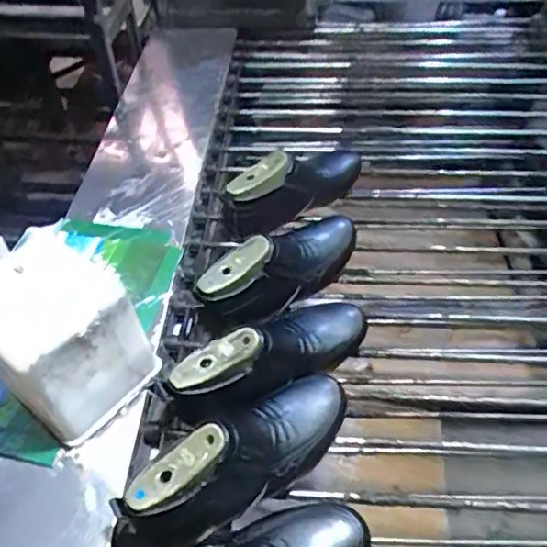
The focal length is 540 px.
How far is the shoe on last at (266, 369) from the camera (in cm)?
66.7
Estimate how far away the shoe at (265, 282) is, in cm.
74.2
